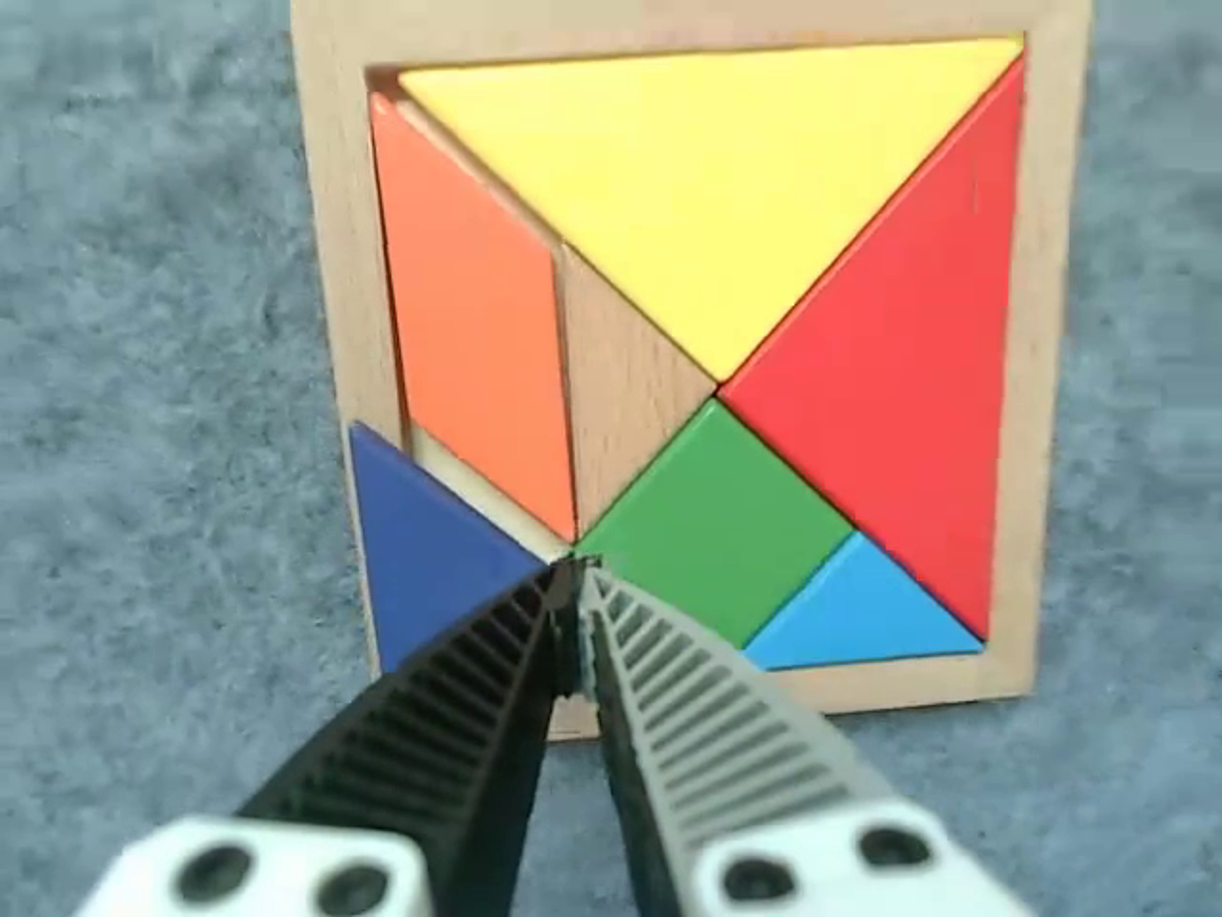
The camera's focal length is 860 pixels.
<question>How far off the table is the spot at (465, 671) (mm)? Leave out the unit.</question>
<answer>50</answer>
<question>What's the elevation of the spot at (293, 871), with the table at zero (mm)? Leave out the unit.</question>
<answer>84</answer>
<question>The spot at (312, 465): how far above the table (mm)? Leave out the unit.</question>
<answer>0</answer>
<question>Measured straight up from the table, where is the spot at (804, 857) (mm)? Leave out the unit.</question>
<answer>86</answer>
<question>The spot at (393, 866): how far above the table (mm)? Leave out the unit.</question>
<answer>84</answer>
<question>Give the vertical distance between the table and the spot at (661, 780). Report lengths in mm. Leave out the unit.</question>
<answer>72</answer>
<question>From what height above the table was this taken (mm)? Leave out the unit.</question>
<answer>148</answer>
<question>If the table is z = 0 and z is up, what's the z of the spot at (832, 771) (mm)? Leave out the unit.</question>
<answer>74</answer>
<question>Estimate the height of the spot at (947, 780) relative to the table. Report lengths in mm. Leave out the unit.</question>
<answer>0</answer>
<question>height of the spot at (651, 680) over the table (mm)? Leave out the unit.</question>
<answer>55</answer>
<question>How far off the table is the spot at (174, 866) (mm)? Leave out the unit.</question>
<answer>83</answer>
